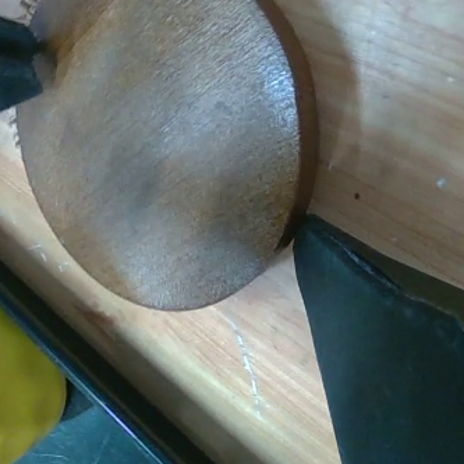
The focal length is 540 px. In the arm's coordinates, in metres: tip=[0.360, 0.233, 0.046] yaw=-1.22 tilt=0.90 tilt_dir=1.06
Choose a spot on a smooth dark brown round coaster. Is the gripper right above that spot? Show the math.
Smooth dark brown round coaster: at (170, 131)
Spot straight below the gripper: (159, 217)
Gap right in the picture ≈ 0.003 m
Gap up in the picture ≈ 0.026 m
Picture right, in the arm's axes = (cos(yaw), sin(yaw)) = (cos(-1.22), sin(-1.22)) = (0.344, -0.939)
Picture up, in the arm's axes = (-sin(yaw), cos(yaw)) = (0.939, 0.344)
Move = gap right × picture right + gap up × picture up = 0.003 × (0.344, -0.939) + 0.026 × (0.939, 0.344) = (0.025, 0.006) m
Target = tip + move = (0.360, 0.233) + (0.025, 0.006) = (0.385, 0.239) m
Length of the move = √(0.025² + 0.006²) = 0.026 m
Lined up (within 0.02 m)? 0.026 ≥ 0.02, so no
